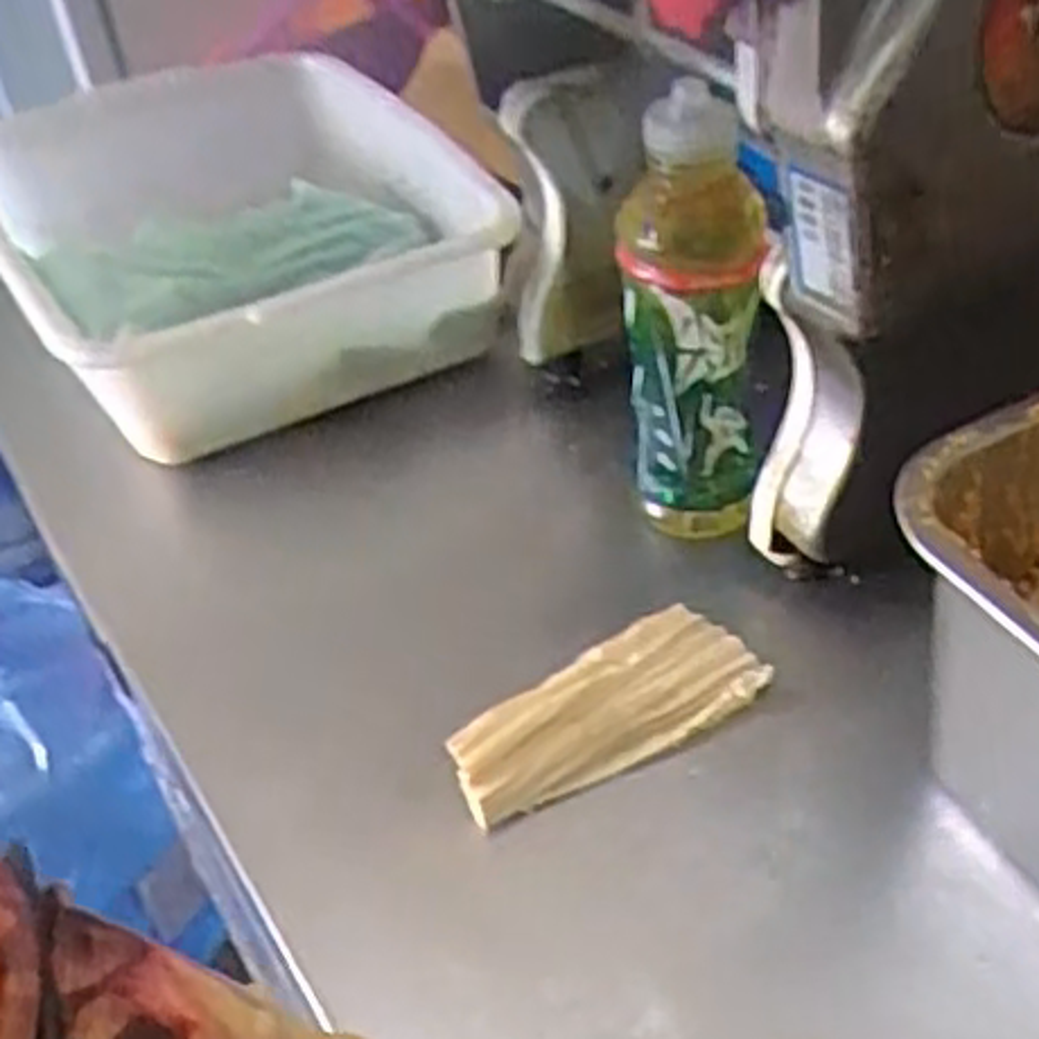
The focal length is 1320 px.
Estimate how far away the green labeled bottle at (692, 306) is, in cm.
64.9
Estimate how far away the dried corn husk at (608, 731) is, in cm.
58.1
